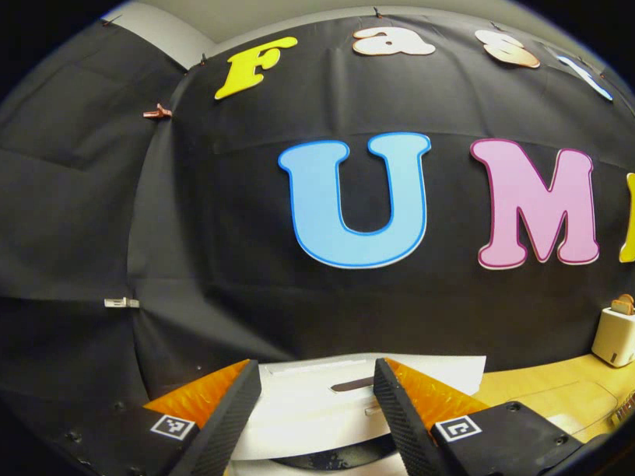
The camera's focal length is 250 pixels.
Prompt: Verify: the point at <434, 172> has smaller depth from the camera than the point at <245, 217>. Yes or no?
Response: Yes.

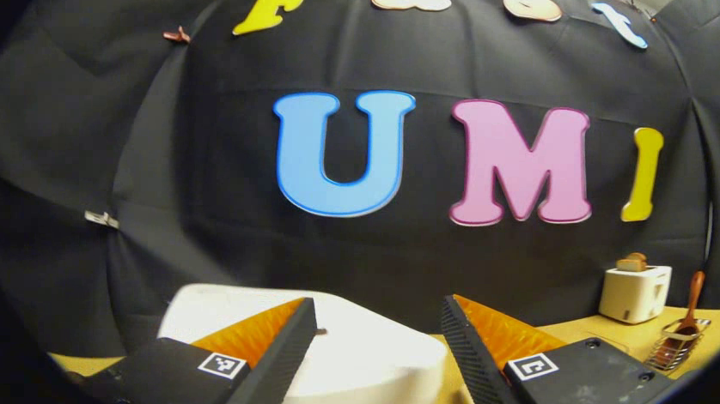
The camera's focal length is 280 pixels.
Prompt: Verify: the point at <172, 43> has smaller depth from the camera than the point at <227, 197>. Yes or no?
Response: No.

